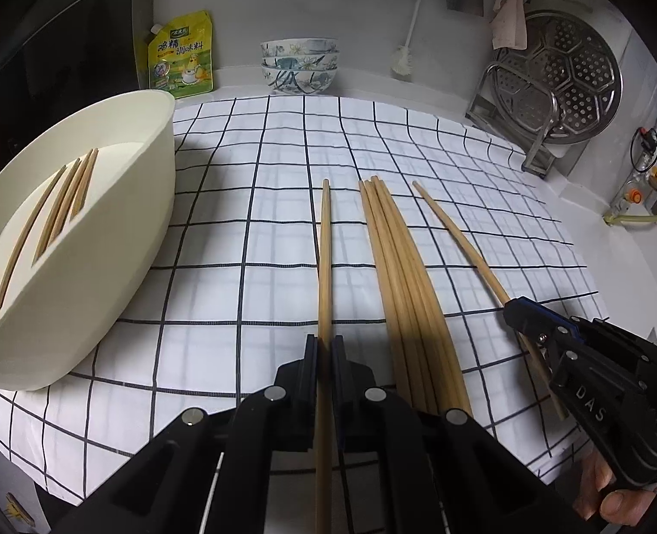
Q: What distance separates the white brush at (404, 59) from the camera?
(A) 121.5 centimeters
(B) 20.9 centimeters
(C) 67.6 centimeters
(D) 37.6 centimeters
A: D
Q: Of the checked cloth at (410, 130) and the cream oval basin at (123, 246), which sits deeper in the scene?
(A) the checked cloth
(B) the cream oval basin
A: A
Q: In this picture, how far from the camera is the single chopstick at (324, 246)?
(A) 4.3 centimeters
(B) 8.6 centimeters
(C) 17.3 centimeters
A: C
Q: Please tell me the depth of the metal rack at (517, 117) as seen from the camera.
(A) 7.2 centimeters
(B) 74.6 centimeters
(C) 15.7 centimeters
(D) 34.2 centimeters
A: D
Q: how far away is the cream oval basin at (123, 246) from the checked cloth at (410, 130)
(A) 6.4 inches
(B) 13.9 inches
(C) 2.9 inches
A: B
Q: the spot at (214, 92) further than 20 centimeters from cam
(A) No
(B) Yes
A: B
